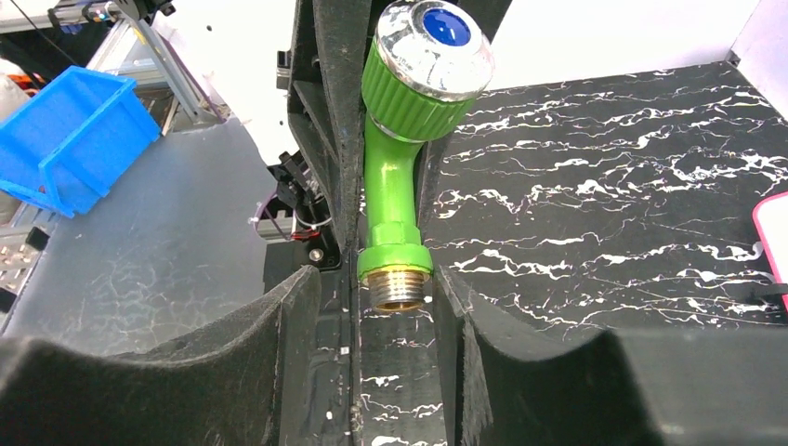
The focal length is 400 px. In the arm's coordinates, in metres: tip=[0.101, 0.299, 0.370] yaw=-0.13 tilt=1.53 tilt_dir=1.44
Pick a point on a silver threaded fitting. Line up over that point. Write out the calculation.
Silver threaded fitting: pixel (395, 285)
Going straight down, the gripper lands at: (373, 274)
Offset right in the picture: about 0.009 m
Offset up in the picture: about -0.009 m
Picture right, in the arm's axes = (cos(yaw), sin(yaw)) = (cos(-0.13), sin(-0.13)) = (0.992, -0.130)
Picture up, in the arm's axes = (-sin(yaw), cos(yaw)) = (0.130, 0.992)
Move = offset right * picture right + offset up * picture up = 0.009 * (0.992, -0.130) + (-0.009) * (0.130, 0.992) = (0.008, -0.010) m
Goal = tip + move = (0.101, 0.299) + (0.008, -0.010) = (0.109, 0.289) m
Length of the move = sqrt(0.008^2 + (-0.010)^2) = 0.013 m
Lined up to begin with (within 0.02 m)? 0.013 < 0.02, so yes
